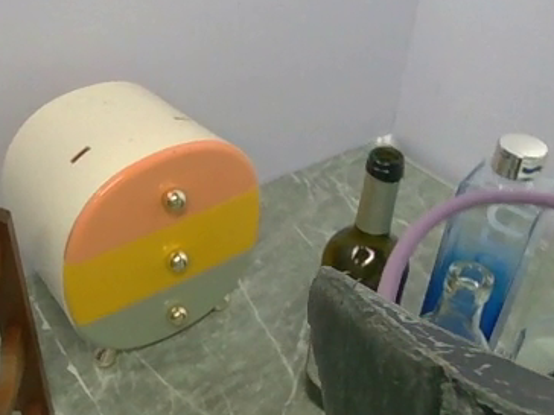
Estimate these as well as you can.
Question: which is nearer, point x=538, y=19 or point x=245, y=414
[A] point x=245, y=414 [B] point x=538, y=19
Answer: [A]

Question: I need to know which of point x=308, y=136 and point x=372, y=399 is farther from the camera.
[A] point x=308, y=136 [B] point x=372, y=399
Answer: [A]

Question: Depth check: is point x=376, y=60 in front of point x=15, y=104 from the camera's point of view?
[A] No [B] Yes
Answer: [A]

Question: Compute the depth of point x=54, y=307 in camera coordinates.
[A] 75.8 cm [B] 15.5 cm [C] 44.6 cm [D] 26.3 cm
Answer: [A]

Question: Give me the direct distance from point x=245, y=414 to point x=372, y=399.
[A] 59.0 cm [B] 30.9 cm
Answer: [A]

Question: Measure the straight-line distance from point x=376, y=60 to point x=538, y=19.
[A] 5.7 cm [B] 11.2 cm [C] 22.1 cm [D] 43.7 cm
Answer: [C]

